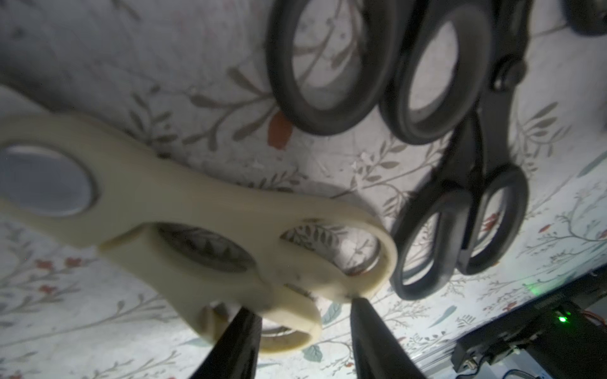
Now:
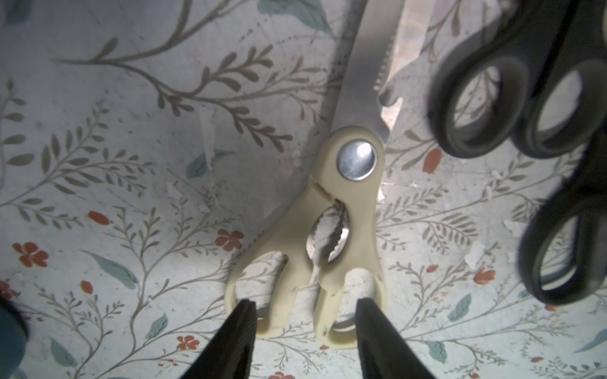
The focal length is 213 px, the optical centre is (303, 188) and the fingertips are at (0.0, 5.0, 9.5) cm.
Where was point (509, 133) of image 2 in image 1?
[376, 101]
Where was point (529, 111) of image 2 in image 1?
[399, 73]
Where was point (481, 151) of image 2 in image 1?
[340, 126]
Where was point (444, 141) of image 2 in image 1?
[287, 106]
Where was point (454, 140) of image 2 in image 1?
[301, 108]
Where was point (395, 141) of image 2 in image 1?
[213, 86]
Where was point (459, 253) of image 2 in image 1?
[328, 254]
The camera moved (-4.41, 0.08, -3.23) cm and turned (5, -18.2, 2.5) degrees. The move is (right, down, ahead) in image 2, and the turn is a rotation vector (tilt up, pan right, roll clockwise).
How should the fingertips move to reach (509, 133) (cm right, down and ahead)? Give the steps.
Match in image 1: (376, 101)
Lens distortion: small
Without the rotation = (376, 101) rotated by (-5, 18.2, -2.5) degrees = (455, 104)
Parallax in x = 455 - 509 = -54 px
Pixels from centre = 455 - 303 = 152 px
Depth = (focal length * move right - pixels from centre * move ahead) / parallax = (213 * (-4.41) - 152 * (-3.23)) / (-54) = (-939.33 - (-490.96)) / (-54) = -448.37 / (-54) = 8.3 cm
Right of the camera ≈ 8.1 cm
Down from the camera ≈ -2.0 cm
Offset = (right, down, depth) - fingertips = (8.1, -2.0, 8.3) - (0.0, 5.0, 9.5) = (8.1, -7.0, -1.2) cm
Between the fingers? no
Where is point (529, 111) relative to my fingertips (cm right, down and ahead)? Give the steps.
Match in image 1: (399, 73)
Lens distortion: small
Without the rotation = (399, 73) rotated by (-5, 18.2, -2.5) degrees = (483, 68)
Parallax in x = 483 - 529 = -46 px
Pixels from centre = 483 - 303 = 180 px
Depth = (focal length * move right - pixels from centre * move ahead) / parallax = (213 * (-4.41) - 180 * (-3.23)) / (-46) = (-939.33 - (-581.4)) / (-46) = -357.93 / (-46) = 7.8 cm
Right of the camera = (x - centre x) * depth / focal length = (529 - 303) * 7.8 / 213 = 8.3 cm
Down from the camera = (y - centre y) * depth / focal length = (111 - 188) * 7.8 / 213 = -2.8 cm
Offset = (right, down, depth) - fingertips = (8.3, -2.8, 7.8) - (0.0, 5.0, 9.5) = (8.3, -7.8, -1.7) cm
Between the fingers? no
